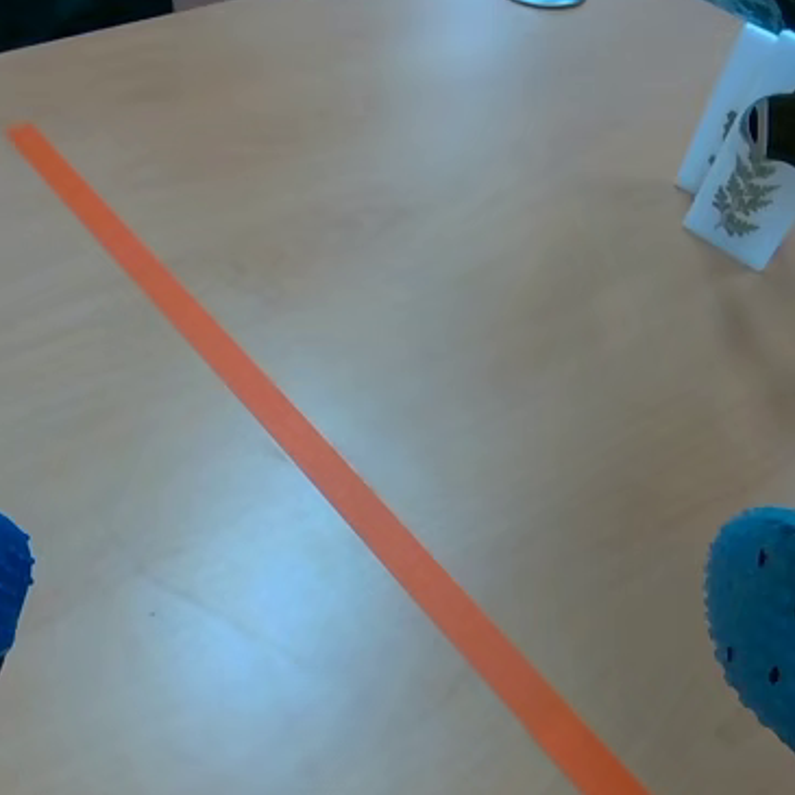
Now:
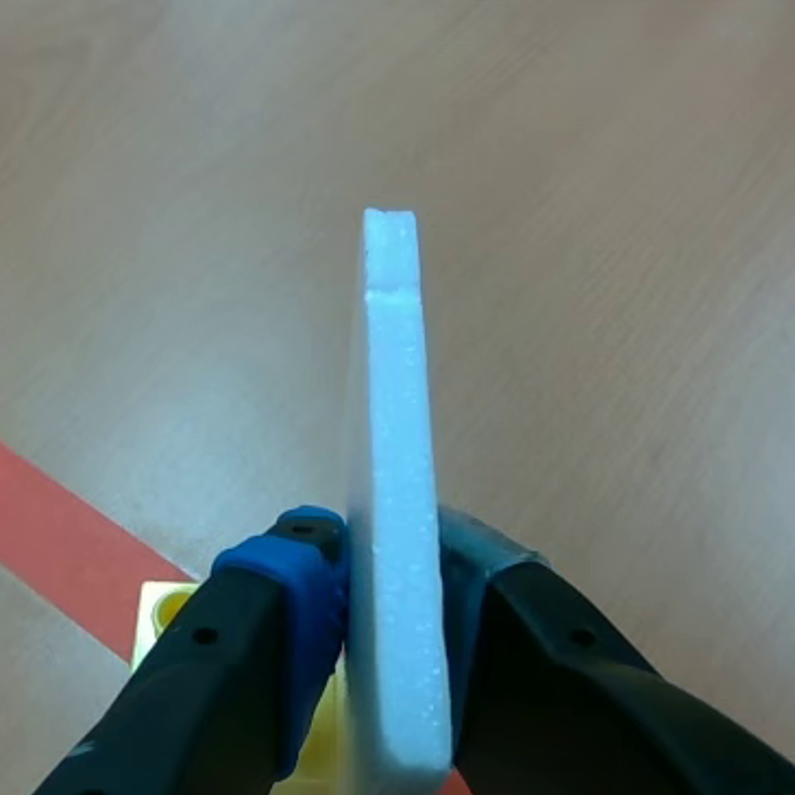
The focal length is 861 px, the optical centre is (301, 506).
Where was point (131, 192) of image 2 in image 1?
[364, 303]
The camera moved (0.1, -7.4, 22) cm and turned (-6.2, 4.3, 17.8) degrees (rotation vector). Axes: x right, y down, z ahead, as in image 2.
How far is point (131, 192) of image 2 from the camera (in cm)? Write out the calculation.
Match in image 1: (364, 303)
Lens distortion: small
With the camera's turn undone = (364, 303) rotated by (6.2, -4.3, -17.8) degrees = (219, 203)
Parallax in x = 219 - 131 = 88 px
Pixels from centre = 219 - 301 = -82 px
Depth = (focal length * move right - pixels from centre * move ahead) / parallax = (861 * 0.1 - (-82) * 22) / 88 = (86.1 - (-1804)) / 88 = 1890.1 / 88 = 21.5 cm
